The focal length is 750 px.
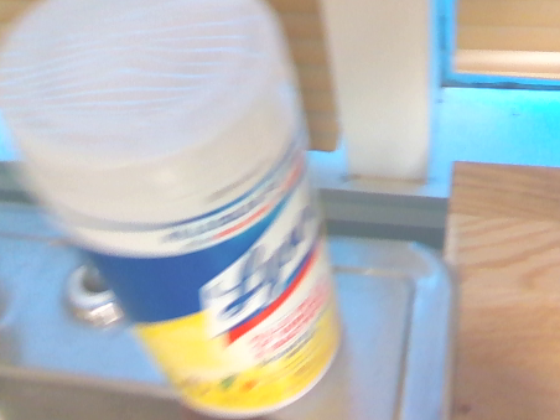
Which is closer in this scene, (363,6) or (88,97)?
(88,97)

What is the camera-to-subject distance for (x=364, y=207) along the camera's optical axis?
558 mm

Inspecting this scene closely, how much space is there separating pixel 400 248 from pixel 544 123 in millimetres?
205

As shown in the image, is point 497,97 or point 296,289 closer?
point 296,289

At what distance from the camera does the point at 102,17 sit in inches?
10.01

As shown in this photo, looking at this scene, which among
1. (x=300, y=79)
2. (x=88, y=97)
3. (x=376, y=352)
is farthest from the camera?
(x=300, y=79)

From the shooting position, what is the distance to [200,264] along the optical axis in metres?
0.270

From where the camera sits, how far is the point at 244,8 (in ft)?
0.816

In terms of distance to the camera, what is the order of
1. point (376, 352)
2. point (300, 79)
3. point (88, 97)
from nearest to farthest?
point (88, 97) → point (376, 352) → point (300, 79)

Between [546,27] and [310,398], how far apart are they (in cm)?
31.6

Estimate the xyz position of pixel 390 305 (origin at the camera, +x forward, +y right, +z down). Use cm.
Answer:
(41.1, 6.1, 5.3)

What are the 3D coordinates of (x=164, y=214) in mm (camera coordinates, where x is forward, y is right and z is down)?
(245, -37, 2)

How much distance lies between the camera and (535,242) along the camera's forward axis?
1.391ft

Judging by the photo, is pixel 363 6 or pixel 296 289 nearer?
pixel 296 289

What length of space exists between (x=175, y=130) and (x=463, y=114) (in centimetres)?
39.0

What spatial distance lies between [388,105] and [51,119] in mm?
314

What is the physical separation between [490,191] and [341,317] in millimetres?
122

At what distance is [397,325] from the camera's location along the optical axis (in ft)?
1.324

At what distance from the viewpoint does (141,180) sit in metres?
0.230

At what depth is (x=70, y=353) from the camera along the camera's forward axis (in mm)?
431

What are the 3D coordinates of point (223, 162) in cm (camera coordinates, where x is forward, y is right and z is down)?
(23.7, -1.8, -1.5)

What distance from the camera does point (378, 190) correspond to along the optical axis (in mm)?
554

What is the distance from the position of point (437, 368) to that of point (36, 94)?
9.66 inches
